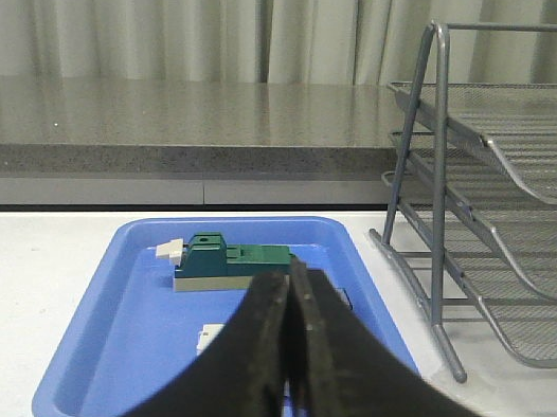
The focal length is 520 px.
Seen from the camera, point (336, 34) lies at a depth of 1240 millimeters.
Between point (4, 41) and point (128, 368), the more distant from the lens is point (4, 41).
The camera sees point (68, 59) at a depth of 1226 millimeters.
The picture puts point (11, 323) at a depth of 477 millimeters.
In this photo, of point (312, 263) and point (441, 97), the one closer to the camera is point (441, 97).
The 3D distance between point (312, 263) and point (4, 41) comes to 1010 millimeters.
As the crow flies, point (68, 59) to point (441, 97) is 1045 millimeters.
